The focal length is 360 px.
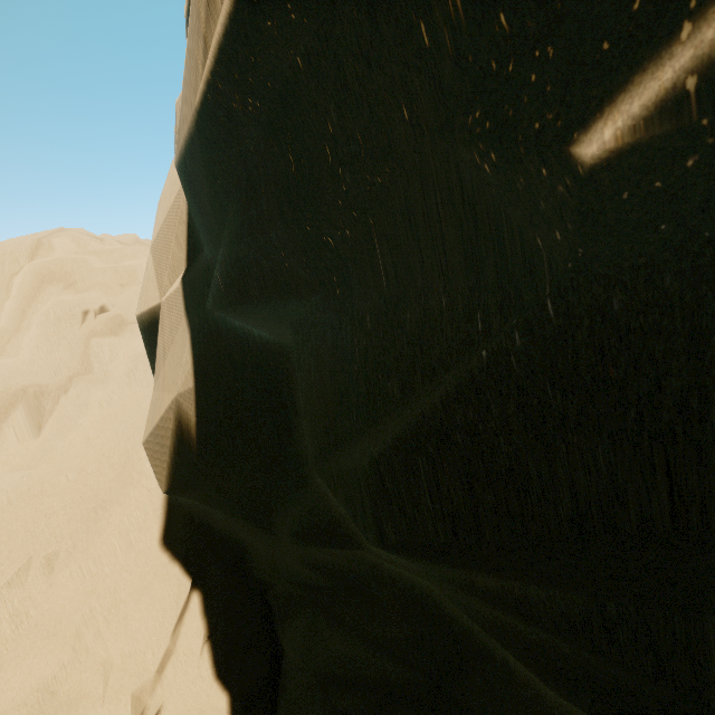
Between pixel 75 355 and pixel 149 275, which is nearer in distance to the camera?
pixel 149 275

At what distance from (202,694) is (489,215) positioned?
8894 millimetres

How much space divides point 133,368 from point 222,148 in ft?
23.0

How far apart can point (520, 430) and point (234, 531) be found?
6.94 metres

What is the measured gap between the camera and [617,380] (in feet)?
2.43

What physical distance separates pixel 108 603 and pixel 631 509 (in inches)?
289

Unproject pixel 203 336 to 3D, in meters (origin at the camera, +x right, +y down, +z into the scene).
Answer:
(-1.27, -0.17, 2.96)

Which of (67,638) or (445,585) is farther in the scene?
(67,638)

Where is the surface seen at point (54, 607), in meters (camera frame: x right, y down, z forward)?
(-4.42, 3.64, 5.21)

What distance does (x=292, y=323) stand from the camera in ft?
6.98

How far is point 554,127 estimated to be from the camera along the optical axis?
583 mm

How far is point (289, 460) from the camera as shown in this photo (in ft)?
10.2

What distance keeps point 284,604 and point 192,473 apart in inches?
148

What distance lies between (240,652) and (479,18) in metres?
9.47

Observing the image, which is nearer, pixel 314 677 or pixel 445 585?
pixel 445 585

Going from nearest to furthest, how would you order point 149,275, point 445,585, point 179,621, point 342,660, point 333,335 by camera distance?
1. point 333,335
2. point 445,585
3. point 149,275
4. point 342,660
5. point 179,621

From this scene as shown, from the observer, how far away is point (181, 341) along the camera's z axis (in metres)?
3.29

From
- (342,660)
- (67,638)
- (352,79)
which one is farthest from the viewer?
(67,638)

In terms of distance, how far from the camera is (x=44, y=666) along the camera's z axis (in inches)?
191

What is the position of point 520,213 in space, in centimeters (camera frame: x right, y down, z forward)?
(34, -30, 75)

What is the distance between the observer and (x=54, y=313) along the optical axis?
23.6 feet

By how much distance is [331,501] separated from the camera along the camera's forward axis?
272cm

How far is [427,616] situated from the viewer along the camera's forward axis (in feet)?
11.1
